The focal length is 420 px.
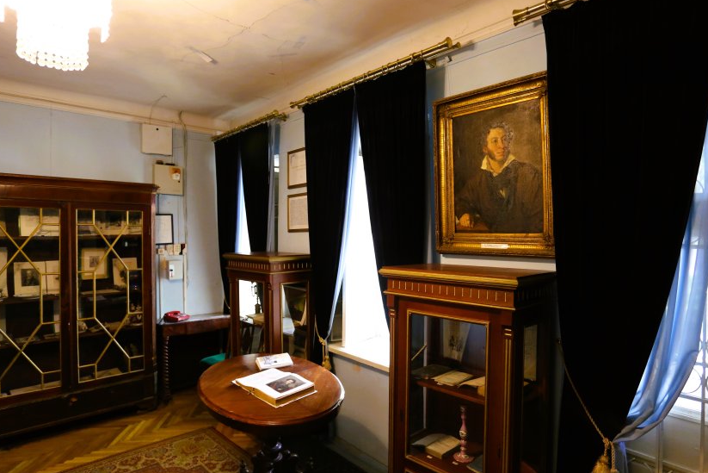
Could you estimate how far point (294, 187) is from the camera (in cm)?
335

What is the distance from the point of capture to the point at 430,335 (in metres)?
1.92

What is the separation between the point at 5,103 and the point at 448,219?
11.6ft

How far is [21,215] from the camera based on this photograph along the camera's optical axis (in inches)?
122

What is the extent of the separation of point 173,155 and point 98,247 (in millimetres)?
1177

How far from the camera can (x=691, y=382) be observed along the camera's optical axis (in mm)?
1489

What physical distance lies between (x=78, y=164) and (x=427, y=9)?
10.4 feet

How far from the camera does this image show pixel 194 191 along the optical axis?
14.0 feet

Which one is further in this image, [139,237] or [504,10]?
[139,237]

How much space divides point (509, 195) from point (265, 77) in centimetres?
216

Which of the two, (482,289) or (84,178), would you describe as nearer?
(482,289)

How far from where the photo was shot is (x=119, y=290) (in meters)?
3.49

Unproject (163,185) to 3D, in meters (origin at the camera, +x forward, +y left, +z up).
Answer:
(4.05, 1.80, 0.48)

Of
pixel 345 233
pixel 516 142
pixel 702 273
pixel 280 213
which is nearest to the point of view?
pixel 702 273

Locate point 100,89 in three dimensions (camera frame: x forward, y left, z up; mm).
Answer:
(3503, 2058, 1196)

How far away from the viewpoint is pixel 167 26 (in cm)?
239

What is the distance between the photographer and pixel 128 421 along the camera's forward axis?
339 centimetres

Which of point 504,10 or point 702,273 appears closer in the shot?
point 702,273

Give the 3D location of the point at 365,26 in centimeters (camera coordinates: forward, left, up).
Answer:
(235, -7, 118)

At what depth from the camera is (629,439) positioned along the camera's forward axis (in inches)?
57.8

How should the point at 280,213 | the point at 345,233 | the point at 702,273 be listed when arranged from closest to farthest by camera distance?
the point at 702,273 → the point at 345,233 → the point at 280,213

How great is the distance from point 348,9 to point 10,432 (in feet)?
11.7

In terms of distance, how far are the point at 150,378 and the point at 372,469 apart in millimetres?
2086
